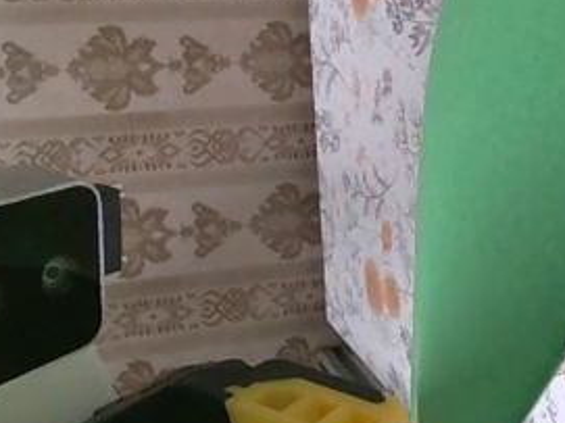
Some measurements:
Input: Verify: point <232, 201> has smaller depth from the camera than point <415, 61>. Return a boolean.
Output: False
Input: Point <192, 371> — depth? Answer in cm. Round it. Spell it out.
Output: Twenty-two centimetres
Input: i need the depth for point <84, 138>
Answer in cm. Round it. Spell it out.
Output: Sixty-nine centimetres
